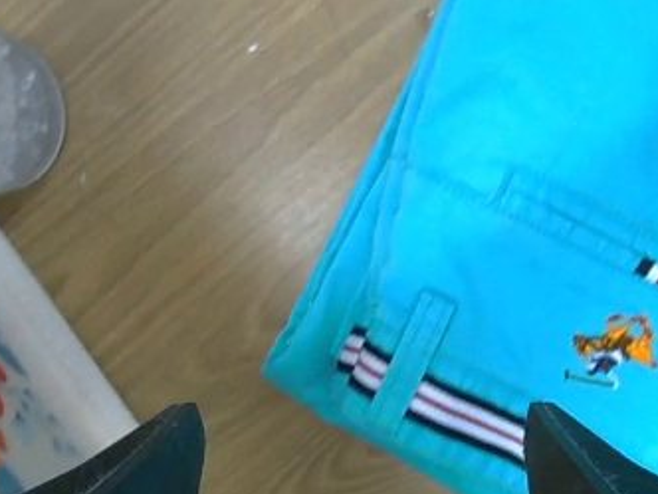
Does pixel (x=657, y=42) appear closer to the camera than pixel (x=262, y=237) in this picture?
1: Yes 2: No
1: Yes
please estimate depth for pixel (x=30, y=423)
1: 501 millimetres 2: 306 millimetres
2: 306 millimetres
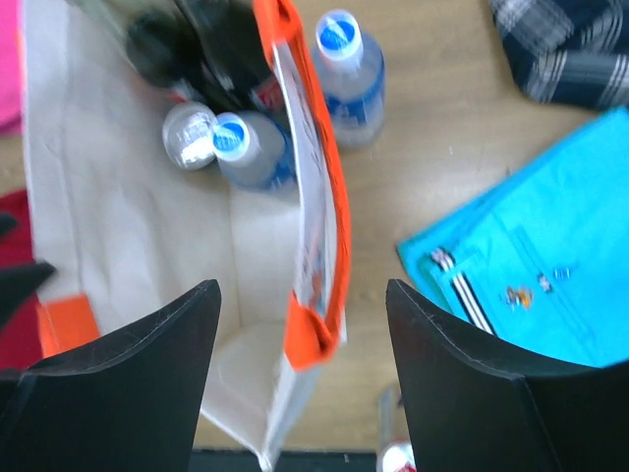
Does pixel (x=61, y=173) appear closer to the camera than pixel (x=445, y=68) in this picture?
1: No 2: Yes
2: Yes
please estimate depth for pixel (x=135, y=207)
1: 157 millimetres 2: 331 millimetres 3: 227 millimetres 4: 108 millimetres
2: 331 millimetres
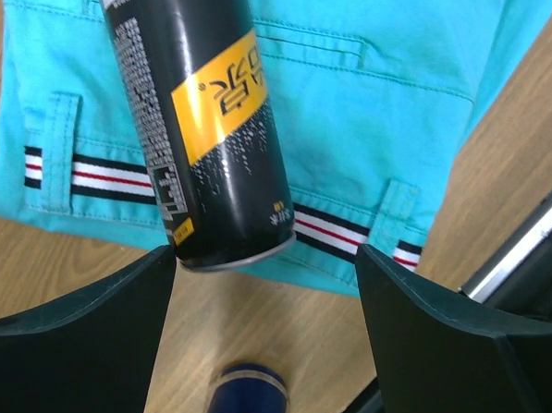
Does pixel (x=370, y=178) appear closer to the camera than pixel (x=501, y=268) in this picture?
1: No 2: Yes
2: Yes
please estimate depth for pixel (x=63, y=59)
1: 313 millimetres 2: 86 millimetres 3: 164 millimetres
3: 164 millimetres
